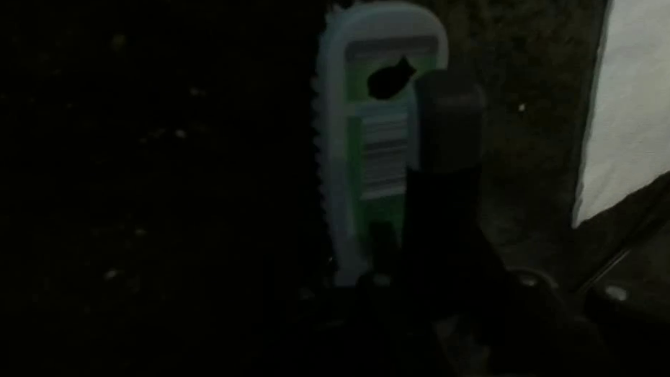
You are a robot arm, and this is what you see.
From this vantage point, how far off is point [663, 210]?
around 378 millimeters
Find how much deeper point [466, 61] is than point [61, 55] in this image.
around 78 millimeters
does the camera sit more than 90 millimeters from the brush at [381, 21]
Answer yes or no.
yes
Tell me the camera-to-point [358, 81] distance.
around 153 millimeters
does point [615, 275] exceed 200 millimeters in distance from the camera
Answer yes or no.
yes
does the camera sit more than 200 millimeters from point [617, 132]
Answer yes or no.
yes
